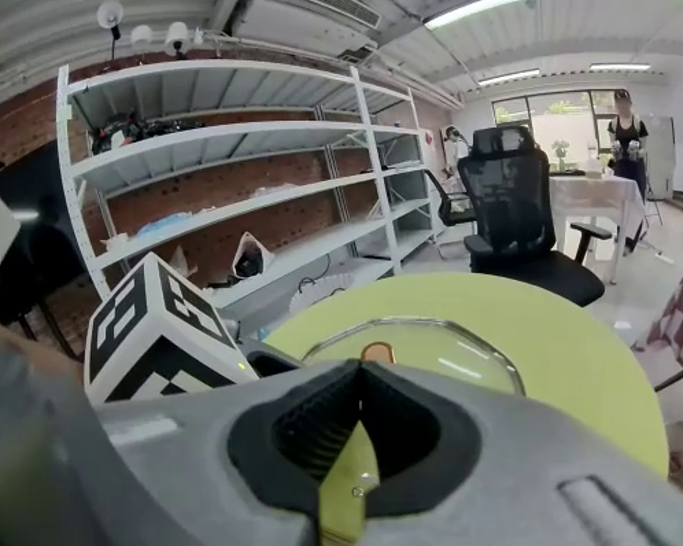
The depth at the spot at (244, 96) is 1.22 metres.
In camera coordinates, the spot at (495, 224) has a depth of 0.92 metres.
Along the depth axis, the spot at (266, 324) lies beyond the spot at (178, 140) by 0.85 metres.
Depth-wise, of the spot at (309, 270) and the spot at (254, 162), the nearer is the spot at (254, 162).
